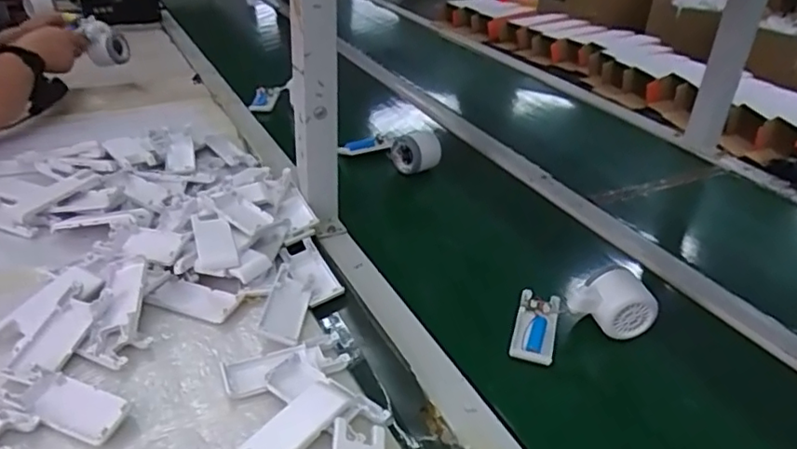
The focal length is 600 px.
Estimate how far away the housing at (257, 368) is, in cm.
51.8
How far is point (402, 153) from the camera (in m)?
0.885
